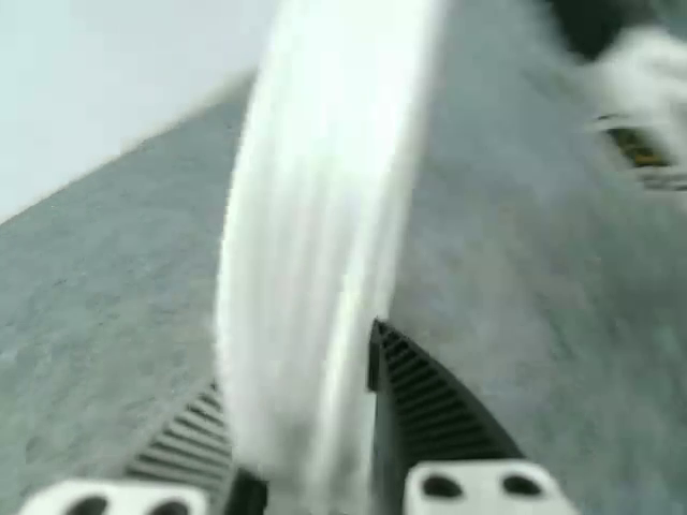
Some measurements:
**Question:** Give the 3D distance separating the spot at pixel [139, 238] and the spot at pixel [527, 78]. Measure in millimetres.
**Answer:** 328

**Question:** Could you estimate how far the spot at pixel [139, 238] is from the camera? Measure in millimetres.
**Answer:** 352

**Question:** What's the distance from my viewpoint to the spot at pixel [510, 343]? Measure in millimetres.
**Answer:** 271

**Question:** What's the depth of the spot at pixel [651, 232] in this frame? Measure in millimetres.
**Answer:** 298

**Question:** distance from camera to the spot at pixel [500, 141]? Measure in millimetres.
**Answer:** 360

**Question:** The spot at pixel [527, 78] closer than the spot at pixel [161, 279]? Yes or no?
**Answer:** no

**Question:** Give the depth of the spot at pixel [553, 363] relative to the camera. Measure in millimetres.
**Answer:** 261

